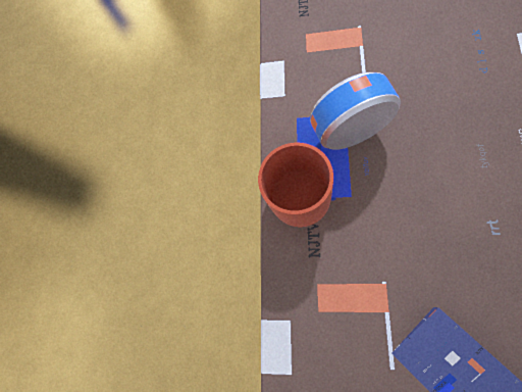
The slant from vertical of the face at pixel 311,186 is 90 deg.
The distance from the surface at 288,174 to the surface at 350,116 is 10.0 cm.
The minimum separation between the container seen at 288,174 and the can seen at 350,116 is 1.7 cm.
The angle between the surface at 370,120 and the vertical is 0 deg.
